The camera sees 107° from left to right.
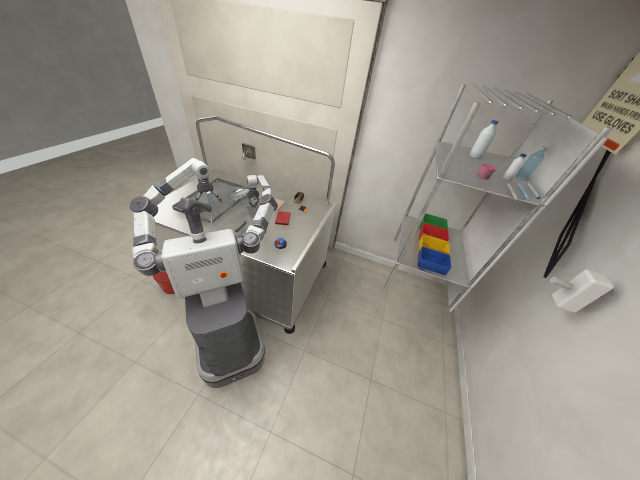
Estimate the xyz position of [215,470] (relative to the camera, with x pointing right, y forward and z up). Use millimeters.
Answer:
(-653, 1471, -1440)

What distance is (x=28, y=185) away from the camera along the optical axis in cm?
332.9

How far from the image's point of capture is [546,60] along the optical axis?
4.908ft

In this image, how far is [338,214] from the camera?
2.693m

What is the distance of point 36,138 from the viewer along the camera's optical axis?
3.991m

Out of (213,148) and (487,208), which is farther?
(213,148)

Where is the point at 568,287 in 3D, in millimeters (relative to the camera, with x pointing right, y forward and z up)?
(1196, 1134, -229)

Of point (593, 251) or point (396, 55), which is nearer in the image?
point (593, 251)

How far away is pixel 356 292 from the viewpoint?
2.599 meters

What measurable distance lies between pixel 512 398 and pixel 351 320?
1.259 meters

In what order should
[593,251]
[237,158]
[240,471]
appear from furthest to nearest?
[237,158], [240,471], [593,251]

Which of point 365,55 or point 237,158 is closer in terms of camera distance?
point 365,55

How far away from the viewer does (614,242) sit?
115.2 centimetres

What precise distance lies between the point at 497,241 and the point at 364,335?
4.498 feet

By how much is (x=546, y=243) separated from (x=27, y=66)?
6.967 meters

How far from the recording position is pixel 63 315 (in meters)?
2.062

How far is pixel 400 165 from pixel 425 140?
0.940ft

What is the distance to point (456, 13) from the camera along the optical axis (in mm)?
1508

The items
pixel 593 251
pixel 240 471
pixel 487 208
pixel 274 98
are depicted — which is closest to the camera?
pixel 593 251

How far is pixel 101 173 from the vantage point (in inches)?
147.91

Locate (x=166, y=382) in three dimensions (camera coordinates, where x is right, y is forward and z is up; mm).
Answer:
(-1163, 1783, -1079)

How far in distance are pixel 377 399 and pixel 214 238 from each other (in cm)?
173.2

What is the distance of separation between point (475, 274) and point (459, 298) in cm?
22.3
